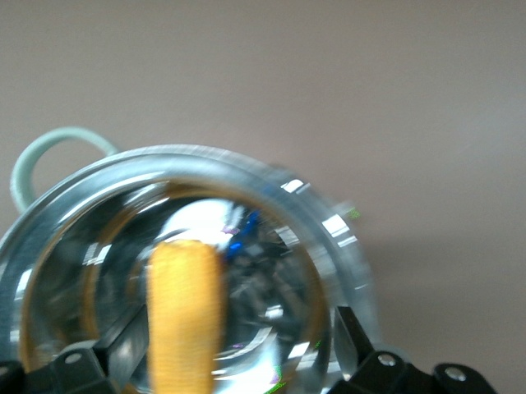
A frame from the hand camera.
1. how far is the corn at (185, 311) off the gripper centerline, left or right? I need it in millimetres. Answer in JSON. Use signs: + is left.
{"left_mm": 42}
2. Quick check: fingertips to the corn at (185, 311), along the approach axis, how far? I need it in millimetres. Answer in JSON.
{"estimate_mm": 48}
